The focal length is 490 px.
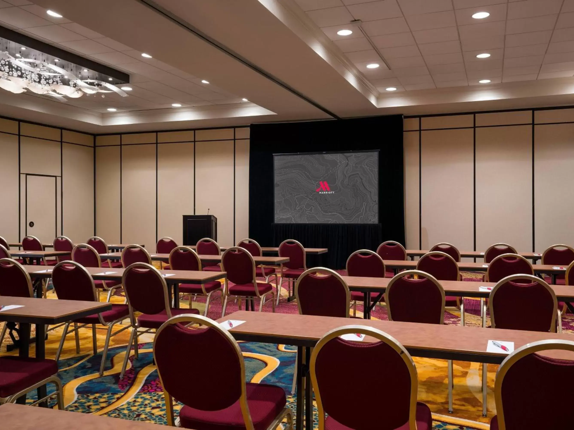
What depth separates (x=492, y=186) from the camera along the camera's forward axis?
1024cm

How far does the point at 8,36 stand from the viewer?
6.81 m

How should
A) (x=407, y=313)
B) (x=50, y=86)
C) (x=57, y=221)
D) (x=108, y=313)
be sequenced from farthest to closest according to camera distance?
(x=57, y=221)
(x=50, y=86)
(x=108, y=313)
(x=407, y=313)

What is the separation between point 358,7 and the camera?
581 centimetres

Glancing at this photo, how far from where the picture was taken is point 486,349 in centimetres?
219

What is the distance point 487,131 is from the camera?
10251mm

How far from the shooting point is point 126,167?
44.3 ft

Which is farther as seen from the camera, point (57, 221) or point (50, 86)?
point (57, 221)

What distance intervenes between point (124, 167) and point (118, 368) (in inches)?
401

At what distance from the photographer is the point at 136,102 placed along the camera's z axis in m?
10.9

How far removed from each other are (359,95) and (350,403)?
7.80 m

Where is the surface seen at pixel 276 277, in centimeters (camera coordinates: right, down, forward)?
(-15, 90, 710)

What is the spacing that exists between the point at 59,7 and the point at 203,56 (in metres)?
2.02

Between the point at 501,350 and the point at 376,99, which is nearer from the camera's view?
the point at 501,350

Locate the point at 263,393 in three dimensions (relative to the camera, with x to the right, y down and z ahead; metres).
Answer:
(-0.12, 0.87, 2.42)

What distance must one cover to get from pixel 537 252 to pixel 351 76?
505 centimetres

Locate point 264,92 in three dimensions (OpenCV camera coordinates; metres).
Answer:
(-0.41, -2.23, 8.94)

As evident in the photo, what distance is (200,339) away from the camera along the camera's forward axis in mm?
2010

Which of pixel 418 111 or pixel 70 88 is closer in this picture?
pixel 70 88

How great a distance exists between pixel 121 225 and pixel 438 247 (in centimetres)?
962

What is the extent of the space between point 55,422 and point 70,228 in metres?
12.5

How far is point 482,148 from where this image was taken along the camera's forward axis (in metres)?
10.3

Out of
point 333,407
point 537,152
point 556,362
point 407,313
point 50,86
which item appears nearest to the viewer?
point 556,362
